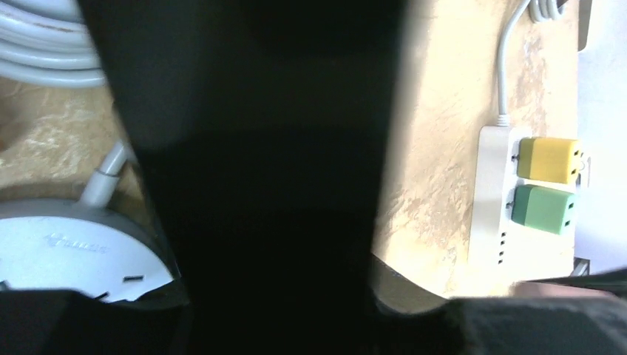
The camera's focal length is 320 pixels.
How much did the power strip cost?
The photo can't tell us what the power strip cost.
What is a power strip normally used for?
Powering several electrical devices
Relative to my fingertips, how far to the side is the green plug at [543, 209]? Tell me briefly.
9.1 in right to line up with the green plug at [543, 209].
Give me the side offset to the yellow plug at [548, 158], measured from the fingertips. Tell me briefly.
Approximately 9.0 in right.
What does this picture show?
A large dark object blocks the middle of the view, with a mottled tan surface behind it, a power strip holding colourful plugs on the right, and a coiled pale hose or cable and a rounded grey and white object on the left.
